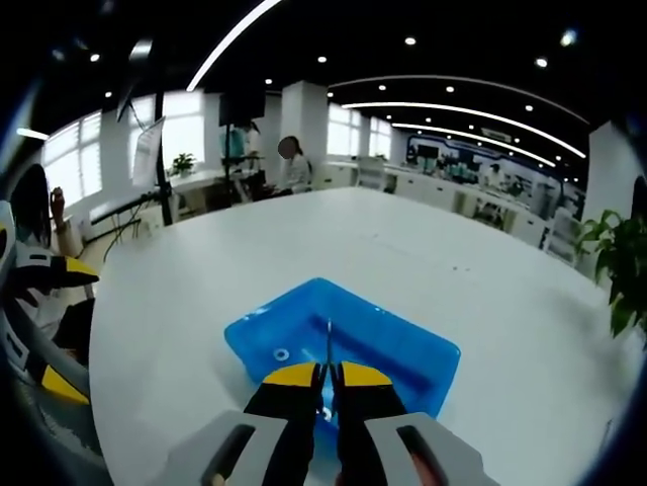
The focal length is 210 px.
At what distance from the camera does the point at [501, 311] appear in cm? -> ~25.3 centimeters.
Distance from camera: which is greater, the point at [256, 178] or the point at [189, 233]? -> The point at [256, 178].
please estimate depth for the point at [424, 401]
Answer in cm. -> ~14.7 centimeters.
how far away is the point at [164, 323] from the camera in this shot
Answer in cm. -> ~21.0 centimeters.
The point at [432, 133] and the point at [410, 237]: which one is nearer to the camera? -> The point at [410, 237].
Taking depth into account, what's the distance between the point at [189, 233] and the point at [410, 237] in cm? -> ~56.1 centimeters.
